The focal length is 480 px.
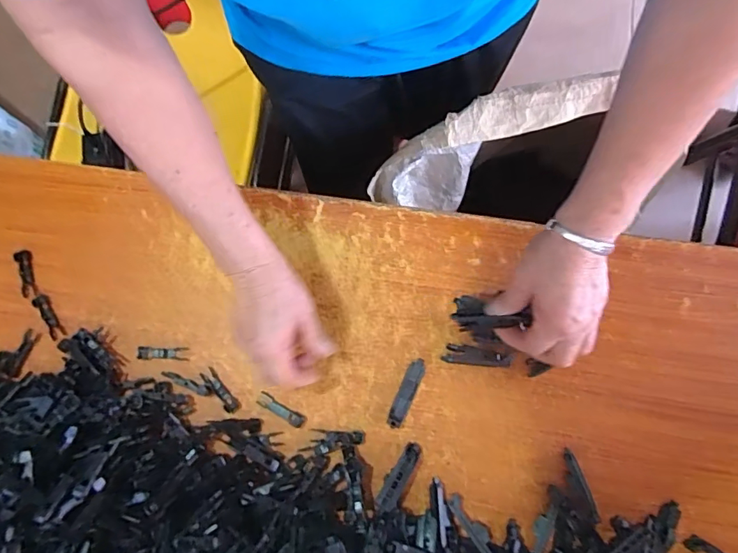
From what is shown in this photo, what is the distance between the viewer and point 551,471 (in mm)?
497

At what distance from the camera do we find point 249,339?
0.425m

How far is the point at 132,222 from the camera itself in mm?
559

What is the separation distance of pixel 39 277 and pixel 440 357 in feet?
1.521

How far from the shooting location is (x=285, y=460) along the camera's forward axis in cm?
50.1

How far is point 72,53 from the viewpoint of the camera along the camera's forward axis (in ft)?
1.032

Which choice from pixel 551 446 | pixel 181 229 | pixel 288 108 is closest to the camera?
pixel 551 446

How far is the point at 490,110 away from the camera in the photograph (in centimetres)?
56.0

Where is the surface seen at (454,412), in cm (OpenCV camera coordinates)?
(9.2, 14.5, 51.0)

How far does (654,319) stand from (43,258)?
69.4 centimetres

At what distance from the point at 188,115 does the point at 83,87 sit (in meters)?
0.070

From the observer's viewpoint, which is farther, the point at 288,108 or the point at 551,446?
the point at 288,108

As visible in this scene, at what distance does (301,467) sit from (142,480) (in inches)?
6.03

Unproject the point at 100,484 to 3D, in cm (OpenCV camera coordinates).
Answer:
(-25.0, 19.4, 44.4)

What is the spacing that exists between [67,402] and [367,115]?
476mm

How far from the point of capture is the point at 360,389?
51.9 cm

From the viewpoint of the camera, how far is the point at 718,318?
0.514 metres

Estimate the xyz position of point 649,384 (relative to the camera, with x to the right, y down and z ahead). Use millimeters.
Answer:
(298, 115, 506)

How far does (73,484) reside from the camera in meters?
0.437

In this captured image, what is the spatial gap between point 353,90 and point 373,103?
0.098 ft

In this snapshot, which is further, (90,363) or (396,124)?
(396,124)

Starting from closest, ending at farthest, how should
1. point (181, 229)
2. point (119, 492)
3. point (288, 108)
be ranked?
point (119, 492) → point (181, 229) → point (288, 108)
